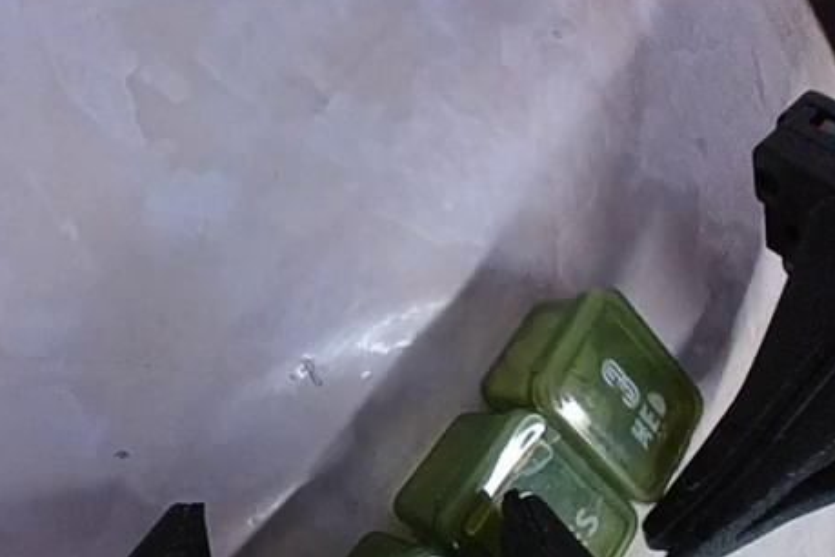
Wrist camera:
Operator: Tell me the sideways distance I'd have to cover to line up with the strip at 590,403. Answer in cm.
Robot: The left-right offset of the strip at 590,403 with respect to the end effector is 4.3 centimeters right.
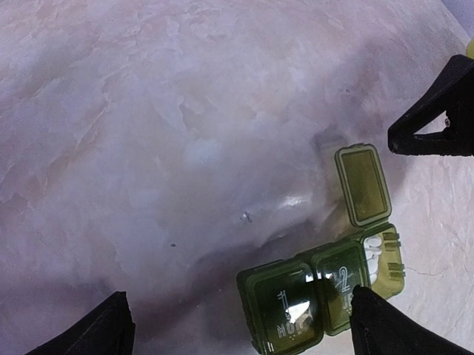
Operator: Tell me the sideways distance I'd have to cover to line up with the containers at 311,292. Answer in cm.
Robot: The left-right offset of the containers at 311,292 with respect to the end effector is 2.9 centimeters right.
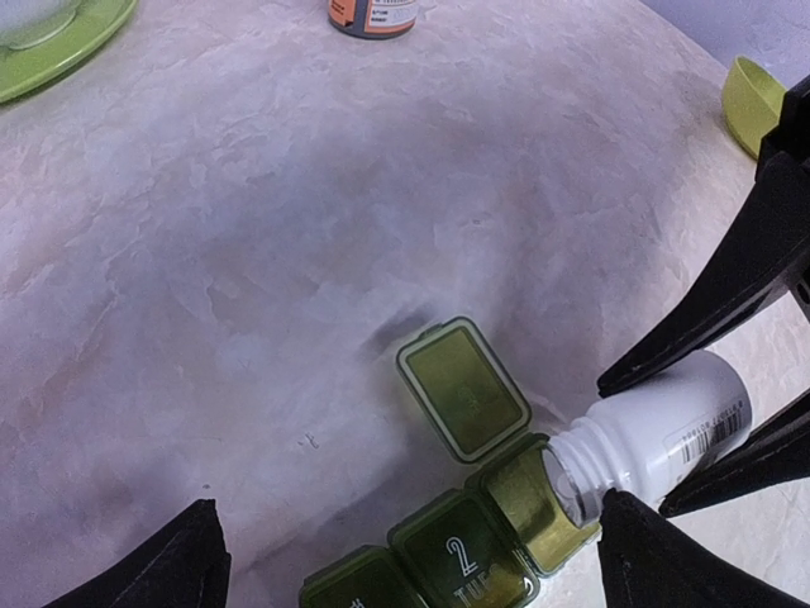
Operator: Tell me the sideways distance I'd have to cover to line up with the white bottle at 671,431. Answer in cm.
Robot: The left-right offset of the white bottle at 671,431 with respect to the end effector is 6.2 centimeters right.
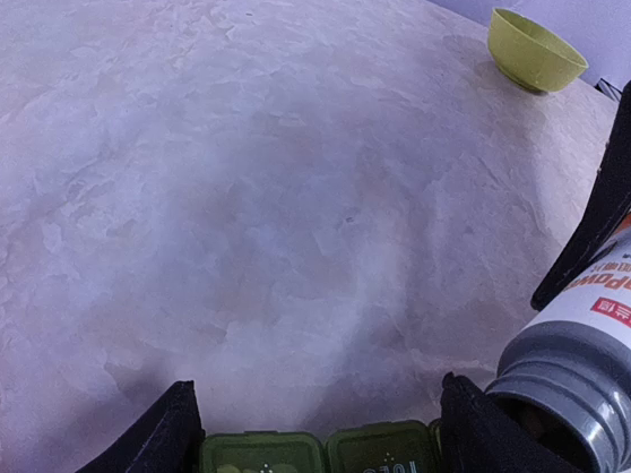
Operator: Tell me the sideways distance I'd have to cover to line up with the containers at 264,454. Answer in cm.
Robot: The left-right offset of the containers at 264,454 with respect to the end effector is 1.3 centimeters left.
